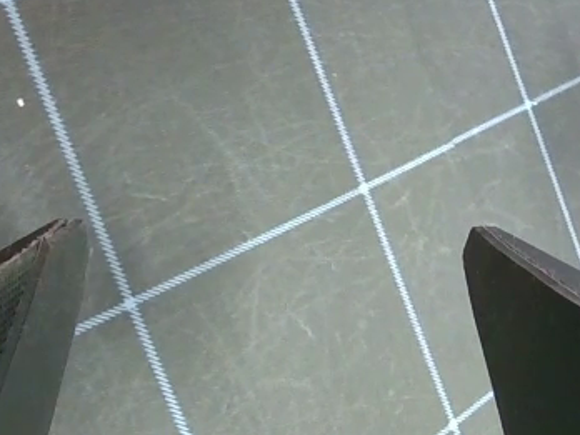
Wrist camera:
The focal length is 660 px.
lens-to-spot at [105, 322] distance:
216 mm
farther from viewpoint the spot at [379, 349] vs the spot at [10, 407]:
the spot at [379, 349]
lens-to-spot at [295, 345] distance:
250 mm
